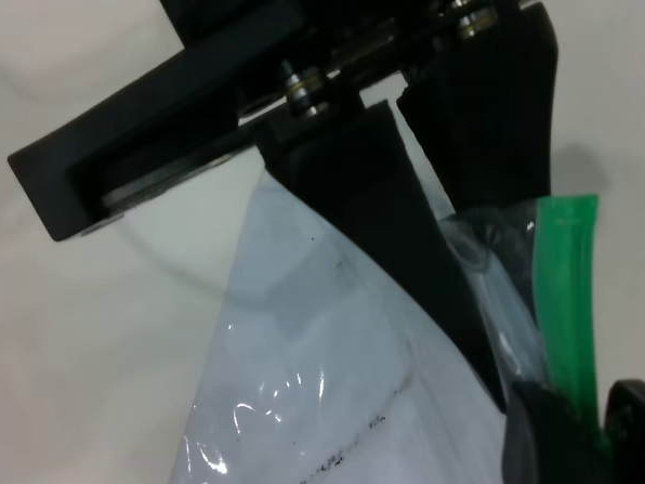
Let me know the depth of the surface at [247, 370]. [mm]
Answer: 291 millimetres
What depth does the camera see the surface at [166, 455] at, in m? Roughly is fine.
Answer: 0.29 metres
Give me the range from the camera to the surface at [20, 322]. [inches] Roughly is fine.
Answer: 13 inches
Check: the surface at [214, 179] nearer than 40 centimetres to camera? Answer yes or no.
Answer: yes
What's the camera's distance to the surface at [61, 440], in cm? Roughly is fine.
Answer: 30 centimetres
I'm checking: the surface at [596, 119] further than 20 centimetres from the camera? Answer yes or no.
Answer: yes
